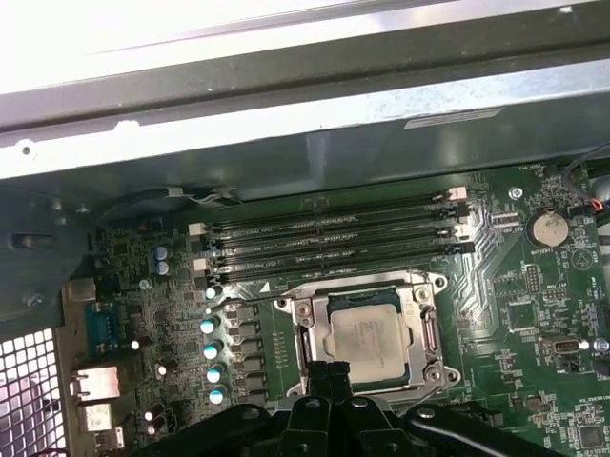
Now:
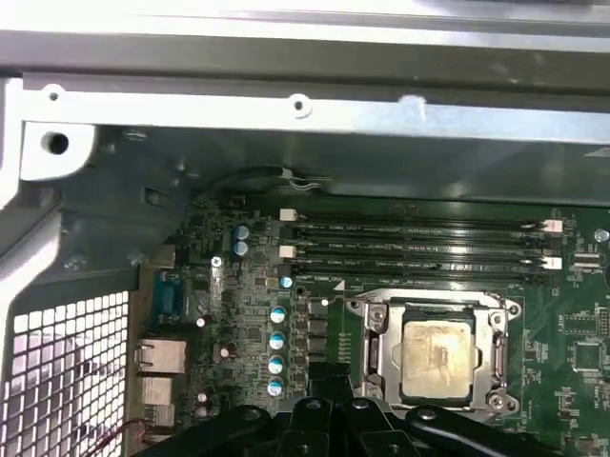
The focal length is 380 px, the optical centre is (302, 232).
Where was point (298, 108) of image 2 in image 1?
[29, 151]
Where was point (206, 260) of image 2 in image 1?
[135, 285]
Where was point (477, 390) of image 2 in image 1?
[413, 367]
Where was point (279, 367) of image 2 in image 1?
[217, 375]
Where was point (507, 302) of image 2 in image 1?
[430, 276]
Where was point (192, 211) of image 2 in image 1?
[114, 241]
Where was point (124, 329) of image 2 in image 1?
[52, 365]
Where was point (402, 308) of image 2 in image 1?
[326, 300]
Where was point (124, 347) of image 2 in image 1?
[55, 381]
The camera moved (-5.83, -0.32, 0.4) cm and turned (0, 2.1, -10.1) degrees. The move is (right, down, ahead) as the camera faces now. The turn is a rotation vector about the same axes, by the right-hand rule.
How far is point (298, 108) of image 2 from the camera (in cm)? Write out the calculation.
Match in image 1: (29, 151)
Lens distortion: small
Without the rotation = (29, 151) rotated by (0, -2.1, 10.1) degrees = (27, 100)
Shift in x = 27 − 298 = -271 px
Pixels from centre = 27 − 302 = -275 px
Depth = (focal length × move right − pixels from centre × move ahead) ÷ shift = (380 × (-5.83) − (-275) × 0.4) ÷ (-271) = (-2215.4 − (-110)) ÷ (-271) = -2105.4 ÷ (-271) = 7.8 cm
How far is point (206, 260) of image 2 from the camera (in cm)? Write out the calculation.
Match in image 1: (135, 285)
Lens distortion: small
Without the rotation = (135, 285) rotated by (0, -2.1, 10.1) degrees = (111, 254)
Shift in x = 111 − 206 = -95 px
Pixels from centre = 111 − 302 = -191 px
Depth = (focal length × move right − pixels from centre × move ahead) ÷ shift = (380 × (-5.83) − (-191) × 0.4) ÷ (-95) = (-2215.4 − (-76.4)) ÷ (-95) = -2139 ÷ (-95) = 22.5 cm
